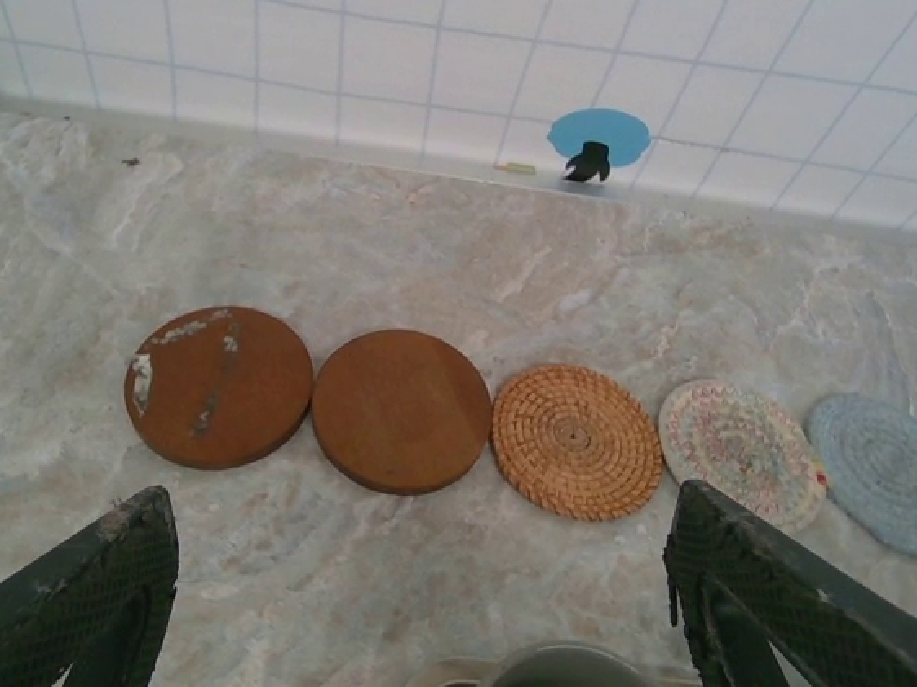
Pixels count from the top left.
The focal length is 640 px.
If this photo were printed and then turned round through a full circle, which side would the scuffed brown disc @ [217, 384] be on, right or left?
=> left
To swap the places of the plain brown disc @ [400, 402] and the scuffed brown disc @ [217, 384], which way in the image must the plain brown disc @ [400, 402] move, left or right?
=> left
